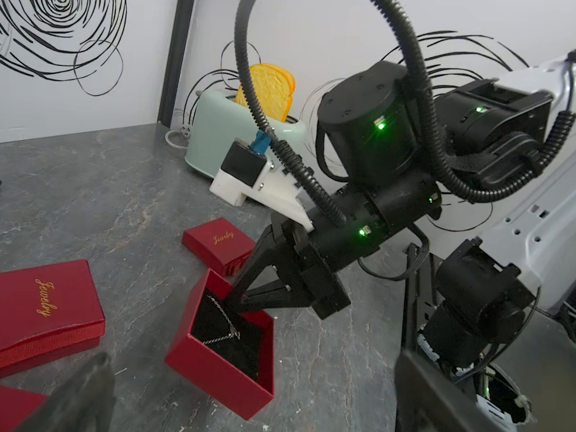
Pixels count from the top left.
How far off is the open box at pixel (x=221, y=368) from the hand's fingertips?

15.0 cm

